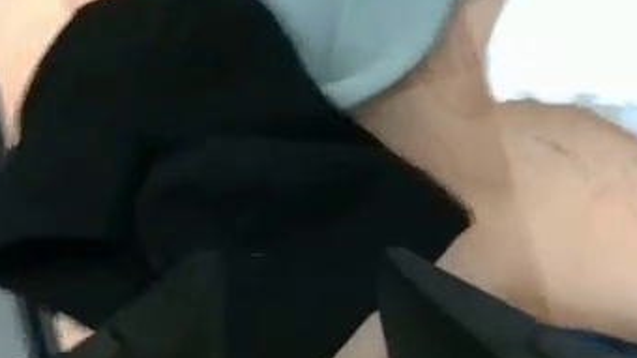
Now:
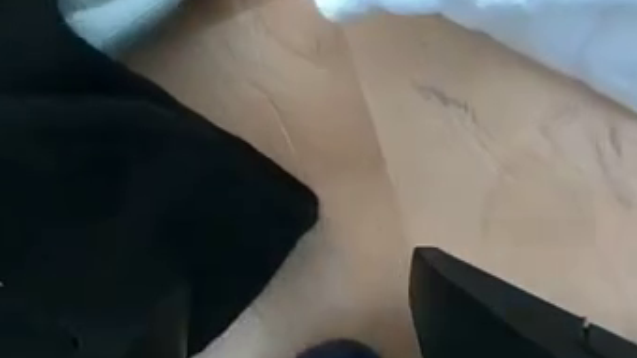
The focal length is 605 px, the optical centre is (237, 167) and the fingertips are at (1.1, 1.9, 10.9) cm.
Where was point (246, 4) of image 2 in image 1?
[423, 80]
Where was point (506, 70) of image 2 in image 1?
[601, 132]
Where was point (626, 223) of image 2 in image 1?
out of view
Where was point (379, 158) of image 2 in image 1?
[510, 183]
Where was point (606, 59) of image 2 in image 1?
out of view
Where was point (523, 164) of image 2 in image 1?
[608, 190]
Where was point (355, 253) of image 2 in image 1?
[489, 246]
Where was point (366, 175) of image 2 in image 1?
[500, 194]
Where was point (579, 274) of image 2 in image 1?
out of view
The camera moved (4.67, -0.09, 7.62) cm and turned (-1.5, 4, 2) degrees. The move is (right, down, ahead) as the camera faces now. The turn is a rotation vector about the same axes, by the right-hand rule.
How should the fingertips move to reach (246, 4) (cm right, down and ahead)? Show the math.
Match in image 1: (423, 80)
Lens distortion: small
With the camera's turn undone = (423, 80) rotated by (1.5, -4, -2) degrees = (375, 60)
Parallax in x = 375 - 246 = 129 px
Pixels from centre = 375 - 237 = 138 px
Depth = (focal length * move right - pixels from centre * move ahead) / parallax = (605 * 4.67 - 138 * 7.62) / 129 = (2825.35 - 1051.56) / 129 = 1773.79 / 129 = 13.8 cm
Right of the camera = (x - centre x) * depth / focal length = (246 - 237) * 13.8 / 605 = 0.2 cm
Down from the camera = (y - centre y) * depth / focal length = (4 - 167) * 13.8 / 605 = -3.7 cm
Offset = (right, down, depth) - fingertips = (0.2, -3.7, 13.8) - (1.1, 1.9, 10.9) = (-0.9, -5.6, 2.9) cm
Between the fingers? no
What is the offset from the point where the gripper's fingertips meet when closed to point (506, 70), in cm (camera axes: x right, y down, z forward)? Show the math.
Match in image 1: (601, 132)
Lens distortion: small
With the camera's turn undone = (601, 132) rotated by (1.5, -4, -2) degrees = (545, 106)
Parallax in x = 545 - 506 = 39 px
Pixels from centre = 545 - 237 = 308 px
Depth = (focal length * move right - pixels from centre * move ahead) / parallax = (605 * 4.67 - 308 * 7.62) / 39 = (2825.35 - 2346.96) / 39 = 478.39 / 39 = 12.3 cm
Right of the camera = (x - centre x) * depth / focal length = (506 - 237) * 12.3 / 605 = 5.5 cm
Down from the camera = (y - centre y) * depth / focal length = (70 - 167) * 12.3 / 605 = -2.0 cm
Offset = (right, down, depth) - fingertips = (5.5, -2.0, 12.3) - (1.1, 1.9, 10.9) = (4.4, -3.9, 1.4) cm
Between the fingers? no
